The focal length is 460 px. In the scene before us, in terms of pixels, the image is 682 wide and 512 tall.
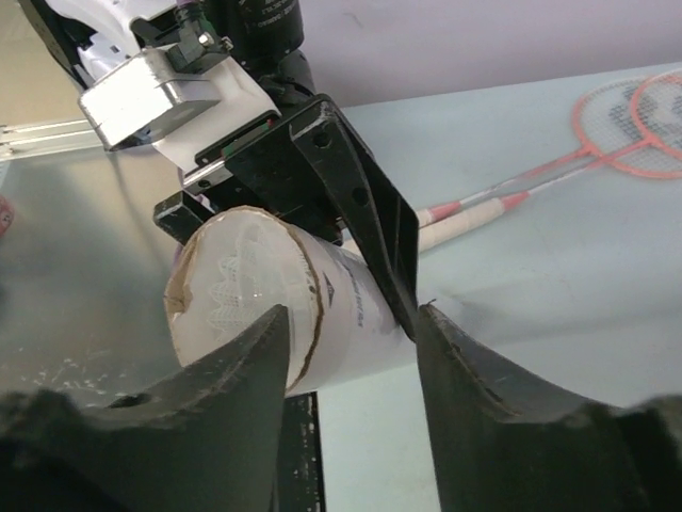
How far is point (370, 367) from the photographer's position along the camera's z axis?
21.1cm

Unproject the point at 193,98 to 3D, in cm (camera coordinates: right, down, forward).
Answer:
(-5.8, -6.2, 18.2)

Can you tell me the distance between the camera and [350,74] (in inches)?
29.55

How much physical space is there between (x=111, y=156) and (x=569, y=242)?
0.70 m

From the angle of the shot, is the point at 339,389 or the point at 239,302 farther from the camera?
the point at 339,389

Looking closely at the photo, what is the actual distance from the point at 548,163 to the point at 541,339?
268 mm

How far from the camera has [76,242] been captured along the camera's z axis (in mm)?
654

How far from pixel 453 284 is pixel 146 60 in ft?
1.48

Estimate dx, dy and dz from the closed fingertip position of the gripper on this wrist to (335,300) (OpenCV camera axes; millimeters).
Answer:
(-5, -3, 9)

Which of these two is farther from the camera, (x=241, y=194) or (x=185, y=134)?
(x=241, y=194)

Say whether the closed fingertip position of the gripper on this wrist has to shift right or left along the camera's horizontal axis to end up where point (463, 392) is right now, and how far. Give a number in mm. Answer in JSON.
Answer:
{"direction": "right", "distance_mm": 19}

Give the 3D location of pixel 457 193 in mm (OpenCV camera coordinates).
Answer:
(162, -86, 630)

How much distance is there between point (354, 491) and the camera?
448 millimetres

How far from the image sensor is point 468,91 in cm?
74.2

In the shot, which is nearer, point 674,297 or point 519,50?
point 674,297

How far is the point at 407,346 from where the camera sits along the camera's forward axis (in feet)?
0.83

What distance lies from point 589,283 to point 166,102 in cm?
52.3

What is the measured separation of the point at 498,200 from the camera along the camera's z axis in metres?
0.59

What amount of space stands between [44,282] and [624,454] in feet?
2.36

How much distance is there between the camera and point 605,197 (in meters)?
0.60

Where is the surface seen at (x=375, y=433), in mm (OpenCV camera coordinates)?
(36, 184, 475)

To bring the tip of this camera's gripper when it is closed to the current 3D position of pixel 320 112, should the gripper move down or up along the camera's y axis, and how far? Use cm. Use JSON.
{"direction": "up", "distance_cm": 7.9}

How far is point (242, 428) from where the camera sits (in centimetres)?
8.7

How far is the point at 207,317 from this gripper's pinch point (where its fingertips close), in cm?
5.4

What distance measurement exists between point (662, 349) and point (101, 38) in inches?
26.37

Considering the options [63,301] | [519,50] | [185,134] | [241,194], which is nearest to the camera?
[185,134]

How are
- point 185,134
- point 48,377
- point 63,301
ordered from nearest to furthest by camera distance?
point 185,134
point 48,377
point 63,301
